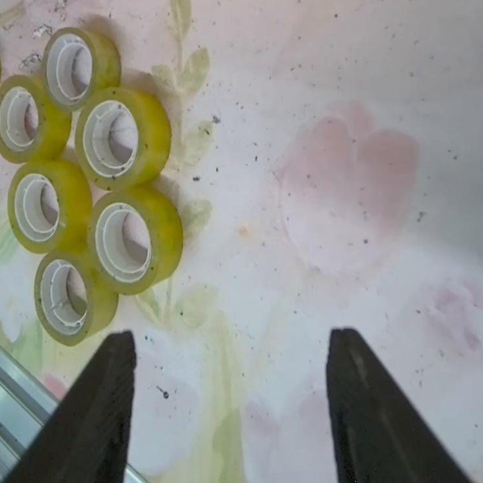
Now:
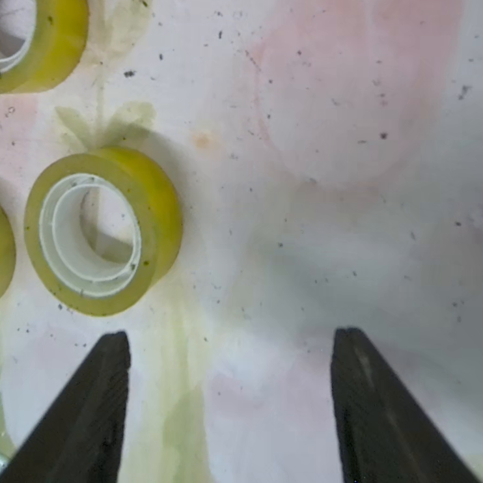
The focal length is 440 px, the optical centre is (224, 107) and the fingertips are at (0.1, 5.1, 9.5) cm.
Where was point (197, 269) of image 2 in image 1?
[238, 323]
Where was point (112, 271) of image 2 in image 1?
[181, 317]
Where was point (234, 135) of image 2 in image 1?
[264, 229]
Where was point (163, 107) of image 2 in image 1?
[217, 204]
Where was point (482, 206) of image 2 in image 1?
[434, 300]
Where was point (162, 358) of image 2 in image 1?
[213, 385]
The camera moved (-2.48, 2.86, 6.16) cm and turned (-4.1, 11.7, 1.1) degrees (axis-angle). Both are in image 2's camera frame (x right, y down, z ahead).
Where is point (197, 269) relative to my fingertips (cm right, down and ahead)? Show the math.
In image 1: (238, 323)
Lens distortion: small
Without the rotation = (238, 323) rotated by (4.1, -11.7, -1.1) degrees = (152, 288)
Parallax in x = 152 - 197 = -45 px
Pixels from centre = 152 - 224 = -72 px
Depth = (focal length * move right - pixels from centre * move ahead) / parallax = (440 * (-2.48) - (-72) * 6.16) / (-45) = (-1091.2 - (-443.52)) / (-45) = -647.68 / (-45) = 14.4 cm
Right of the camera ≈ -0.9 cm
Down from the camera ≈ 5.0 cm
From the fingertips = (right, down, depth) - fingertips = (-0.9, 5.0, 14.4) - (0.1, 5.1, 9.5) = (-1.0, -0.1, 4.9) cm
Between the fingers? no
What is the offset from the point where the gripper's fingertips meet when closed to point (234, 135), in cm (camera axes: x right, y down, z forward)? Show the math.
In image 1: (264, 229)
Lens distortion: small, but non-square pixels can throw off triangulation
Estimated depth ≈ 13.7 cm
Right of the camera = (x - centre x) * depth / focal length = (234 - 224) * 13.7 / 440 = 0.3 cm
Down from the camera = (y - centre y) * depth / focal length = (135 - 107) * 13.7 / 440 = 0.9 cm
From the fingertips = (right, down, depth) - fingertips = (0.3, 0.9, 13.7) - (0.1, 5.1, 9.5) = (0.2, -4.2, 4.2) cm
Between the fingers? no
